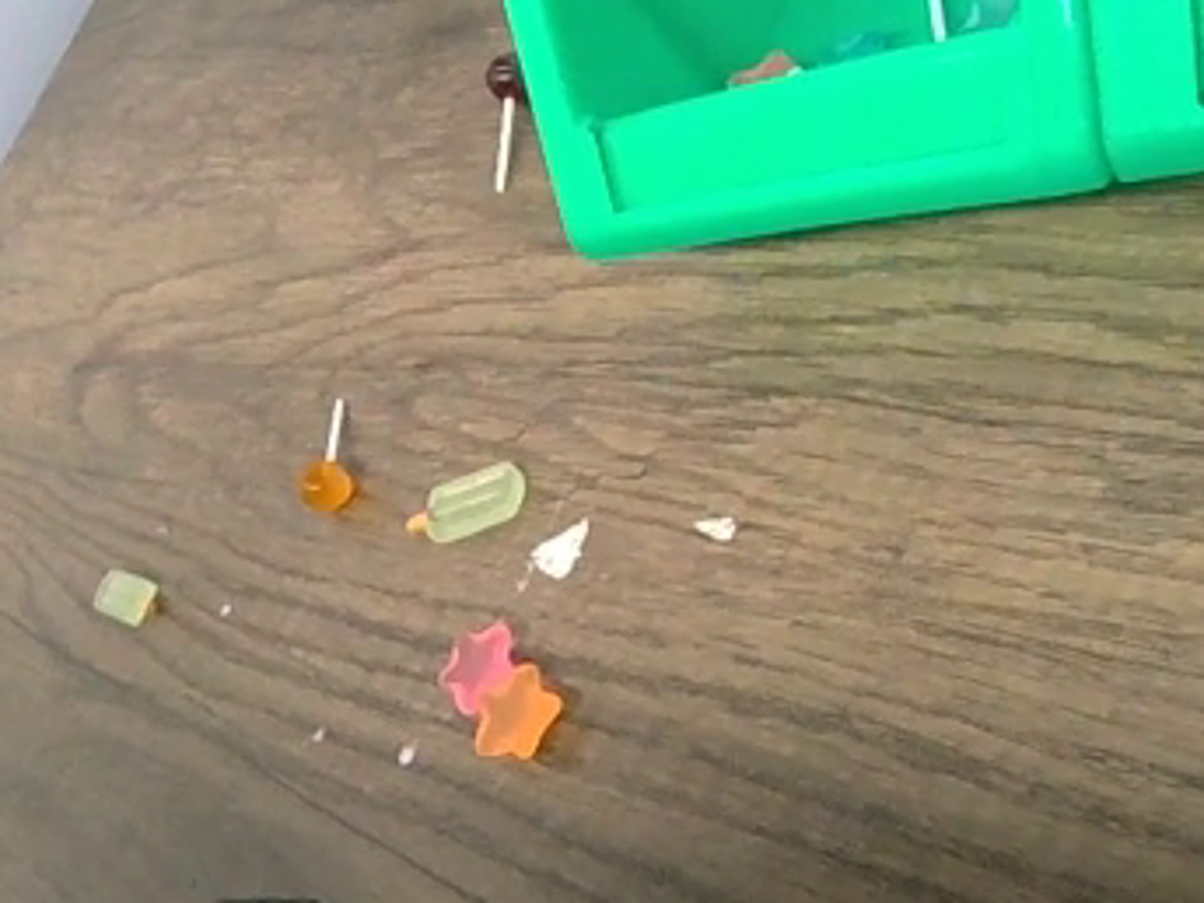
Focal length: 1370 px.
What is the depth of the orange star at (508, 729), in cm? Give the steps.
Physical size ≈ 2.1 cm
Endpoints: (491, 758), (541, 678)
Size in pixels = √((541 − 491)² + (758 − 678)²) = 94 px
Depth = focal length × physical size / size in pixels = 1370 × 2.1 / 94 = 30.6 cm
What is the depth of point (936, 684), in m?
0.241
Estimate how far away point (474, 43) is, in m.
0.436
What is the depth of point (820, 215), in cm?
26.8
